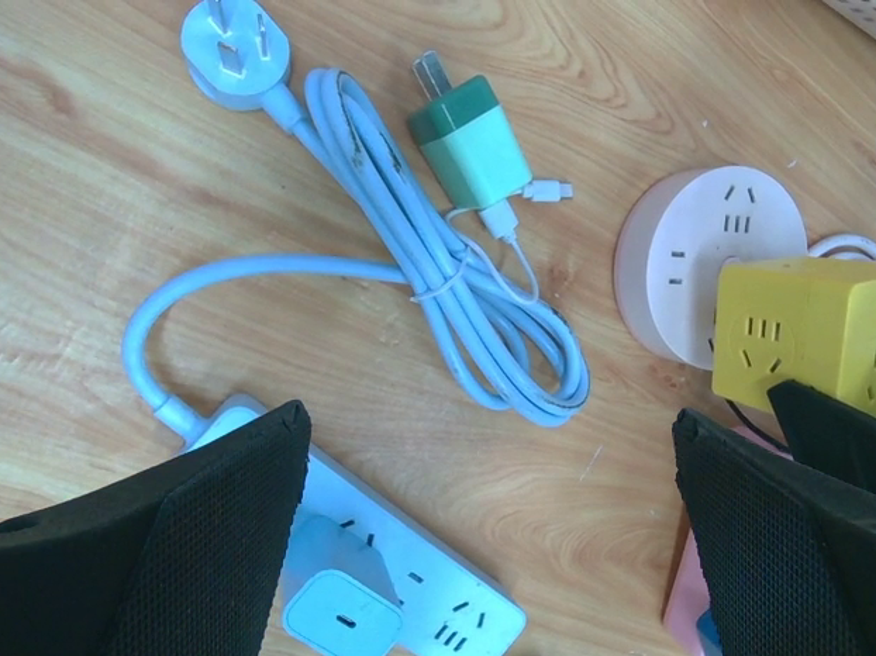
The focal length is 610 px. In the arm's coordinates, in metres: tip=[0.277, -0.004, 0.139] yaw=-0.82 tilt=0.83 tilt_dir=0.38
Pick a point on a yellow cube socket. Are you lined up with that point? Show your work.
Yellow cube socket: at (821, 320)
Where the gripper would land if lowered straight down: (384, 351)
Gap right in the image ~ 0.139 m
Gap up in the image ~ 0.020 m
Image right, in the arm's axes = (cos(yaw), sin(yaw)) = (cos(-0.82), sin(-0.82)) = (0.682, -0.731)
Image up, in the arm's axes = (-sin(yaw), cos(yaw)) = (0.731, 0.682)
Move = gap right * image right + gap up * image up = 0.139 * (0.682, -0.731) + 0.020 * (0.731, 0.682) = (0.109, -0.088) m
Target = tip + move = (0.277, -0.004) + (0.109, -0.088) = (0.386, -0.092) m
Distance to move = sqrt(0.109**2 + (-0.088)**2) = 0.140 m
Lined up (within 0.02 m)? 0.140 >= 0.02, so no
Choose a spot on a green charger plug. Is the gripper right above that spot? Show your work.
Green charger plug: at (461, 130)
Where the gripper would land if lowered straight down: (384, 351)
Gap right in the image ~ 0.020 m
Gap up in the image ~ 0.088 m
Image right, in the arm's axes = (cos(yaw), sin(yaw)) = (cos(-0.82), sin(-0.82)) = (0.682, -0.731)
Image up, in the arm's axes = (-sin(yaw), cos(yaw)) = (0.731, 0.682)
Move = gap right * image right + gap up * image up = 0.020 * (0.682, -0.731) + 0.088 * (0.731, 0.682) = (0.078, 0.045) m
Target = tip + move = (0.277, -0.004) + (0.078, 0.045) = (0.355, 0.041) m
Distance to move = sqrt(0.078**2 + 0.045**2) = 0.090 m
Lined up (within 0.02 m)? 0.090 >= 0.02, so no
